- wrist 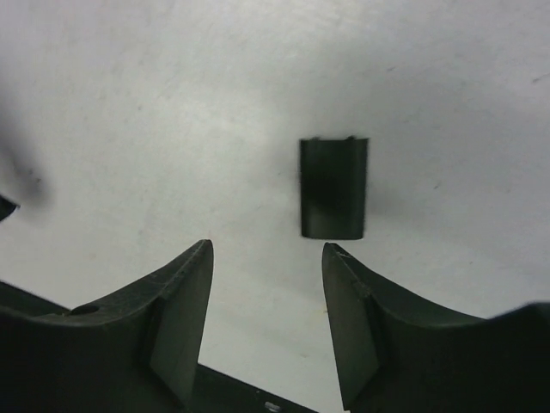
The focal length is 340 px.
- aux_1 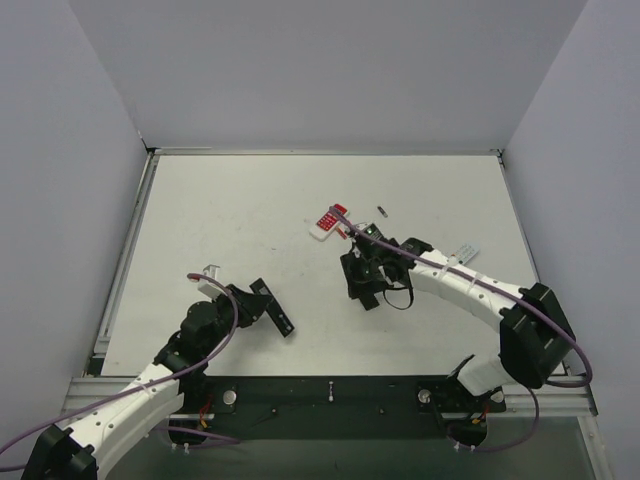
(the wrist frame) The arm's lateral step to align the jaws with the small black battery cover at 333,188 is 39 mm right.
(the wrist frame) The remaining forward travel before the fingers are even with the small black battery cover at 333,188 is 56 mm.
